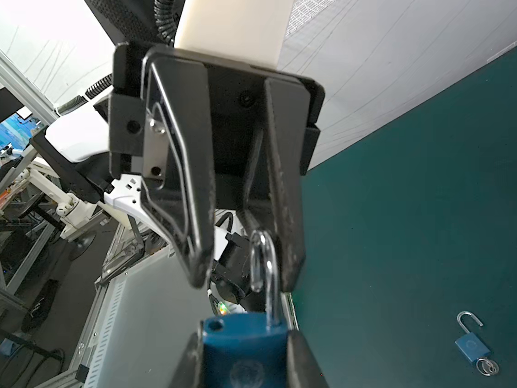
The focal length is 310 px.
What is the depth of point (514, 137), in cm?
51.7
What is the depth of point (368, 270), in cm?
49.8
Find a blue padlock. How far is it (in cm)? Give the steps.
Pixel: (244, 339)
Edge pixels: (204, 323), (284, 323)
Size in the image = 284 - 204 = 80 px
Real size ~ 2.3 cm
Distance = focal length * real size / size in the image = 310 * 2.3 / 80 = 8.9 cm
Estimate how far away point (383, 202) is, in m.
0.575
